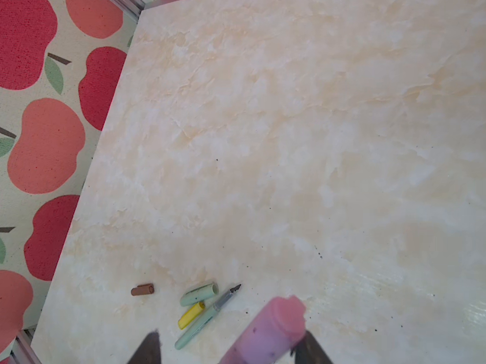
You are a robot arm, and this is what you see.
how far between the pale sage pen near column 197, row 328 and the spot at pixel column 452, row 344
In centimetres, please. Use a full sentence.
The estimated distance from the spot at pixel column 452, row 344 to the pale sage pen near column 197, row 328 is 25.9 centimeters.
What distance separates the spot at pixel column 445, row 150 from the spot at pixel column 301, row 258? In centimetres, please. Use a full sentence.
As the crow flies, the spot at pixel column 445, row 150 to the spot at pixel column 301, row 258 is 16.7 centimeters.
How far does the pale sage pen near column 197, row 328 lie from the point of view of this shot? In centimetres, please. Use a full sentence.
The distance from the camera to the pale sage pen near column 197, row 328 is 36.7 centimeters.
Could you check which is nearer to the camera, the spot at pixel column 186, row 119 or the spot at pixel column 452, row 344? Use a full sentence.
Between the spot at pixel column 186, row 119 and the spot at pixel column 452, row 344, the one more in the foreground is the spot at pixel column 452, row 344.
How far does the camera sit from the spot at pixel column 301, row 258? In centimetres, please. Use a full sentence.
In this image, the depth of the spot at pixel column 301, row 258 is roughly 32.7 centimeters.
How far does the spot at pixel column 485, row 177 lie from the point of view of this shot? In centimetres, please. Use a full sentence.
The z-distance from the camera to the spot at pixel column 485, row 177 is 26.1 centimeters.
Quick one: depth of the spot at pixel column 445, row 150? In centimetres, please. Use a full sentence.
The estimated depth of the spot at pixel column 445, row 150 from the camera is 28.1 centimeters.
At what distance from the camera does the spot at pixel column 143, row 221 appear? In centimetres, please. Use a full sentence.
The distance between the lens and the spot at pixel column 143, row 221 is 47.8 centimeters.
